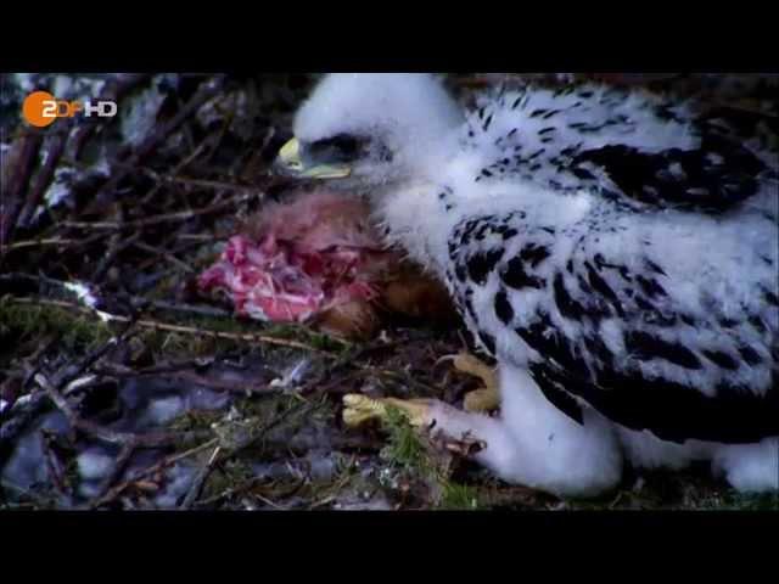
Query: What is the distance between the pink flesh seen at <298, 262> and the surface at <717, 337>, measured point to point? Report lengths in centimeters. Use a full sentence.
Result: The surface at <717, 337> lies at a distance from the pink flesh seen at <298, 262> of about 43.7 cm.
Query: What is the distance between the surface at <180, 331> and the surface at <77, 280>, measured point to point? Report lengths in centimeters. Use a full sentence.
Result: The surface at <77, 280> lies at a distance from the surface at <180, 331> of about 12.5 cm.
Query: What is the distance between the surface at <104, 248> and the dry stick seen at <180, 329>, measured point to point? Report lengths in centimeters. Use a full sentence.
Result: The dry stick seen at <180, 329> lies at a distance from the surface at <104, 248> of about 13.7 cm.
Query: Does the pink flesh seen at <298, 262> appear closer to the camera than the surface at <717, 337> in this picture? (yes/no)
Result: No
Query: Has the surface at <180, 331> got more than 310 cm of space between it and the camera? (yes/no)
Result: No
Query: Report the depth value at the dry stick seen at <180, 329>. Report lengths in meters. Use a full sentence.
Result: The depth of the dry stick seen at <180, 329> is 1.347 m.
